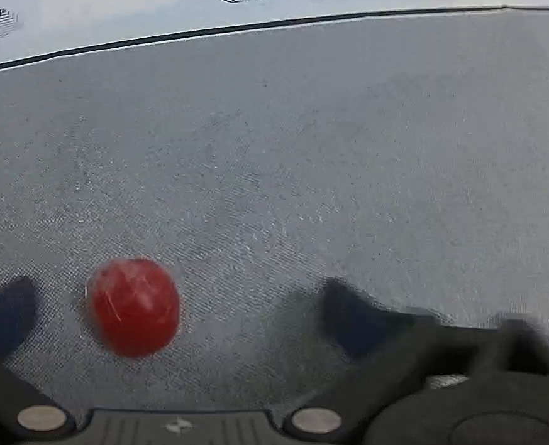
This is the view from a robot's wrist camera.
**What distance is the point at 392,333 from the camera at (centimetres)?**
10.7

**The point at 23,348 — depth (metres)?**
0.144

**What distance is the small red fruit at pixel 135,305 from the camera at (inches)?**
5.5

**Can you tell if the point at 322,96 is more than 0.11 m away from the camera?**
yes

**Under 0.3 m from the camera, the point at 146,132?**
yes

